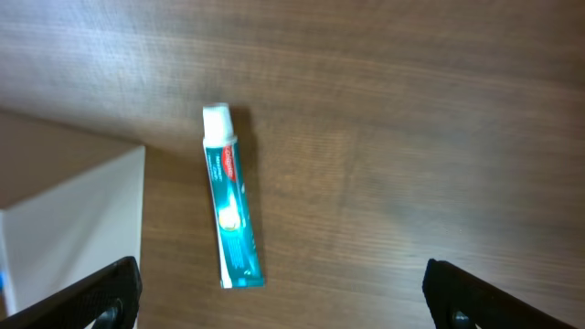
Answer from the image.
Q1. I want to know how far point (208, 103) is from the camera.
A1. 19.8 cm

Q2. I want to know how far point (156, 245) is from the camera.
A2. 23.9 cm

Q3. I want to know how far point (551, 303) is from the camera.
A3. 22.1 cm

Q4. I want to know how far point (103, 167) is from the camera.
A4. 17.1 cm

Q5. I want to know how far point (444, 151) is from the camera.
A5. 19.3 cm

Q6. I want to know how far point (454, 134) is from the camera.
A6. 18.9 cm

